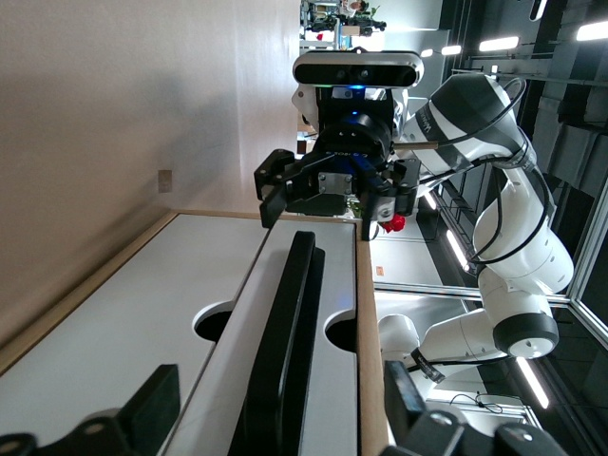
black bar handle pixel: (285, 343)
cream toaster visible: no
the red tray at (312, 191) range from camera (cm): red tray not found
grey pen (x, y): grey pen not visible
